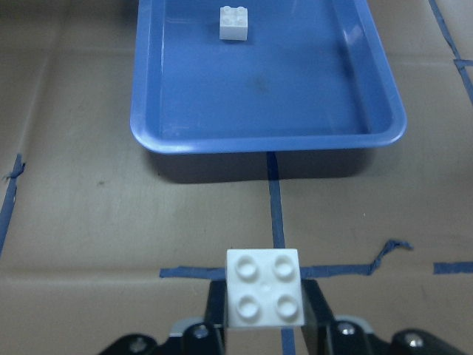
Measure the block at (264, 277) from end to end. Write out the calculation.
Actual span: about 3.1 cm
Edges: (264, 249), (265, 326)
Span in the image = sqrt((265 - 264)^2 + (326 - 249)^2) = 77 px
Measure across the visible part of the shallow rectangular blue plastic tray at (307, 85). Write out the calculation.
Actual span: about 26.2 cm
Edges: (134, 76), (392, 76)
Span in the image = 392 - 134 = 258 px
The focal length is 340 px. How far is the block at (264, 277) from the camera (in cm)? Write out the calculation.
Depth = focal length * actual span / span in the image = 340 * 3.1 / 77 = 13.7 cm
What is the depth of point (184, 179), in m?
0.326
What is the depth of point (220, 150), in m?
0.303
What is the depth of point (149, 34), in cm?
36.8
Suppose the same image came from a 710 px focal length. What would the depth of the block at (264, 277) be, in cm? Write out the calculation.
Depth = focal length * actual span / span in the image = 710 * 3.1 / 77 = 28.6 cm
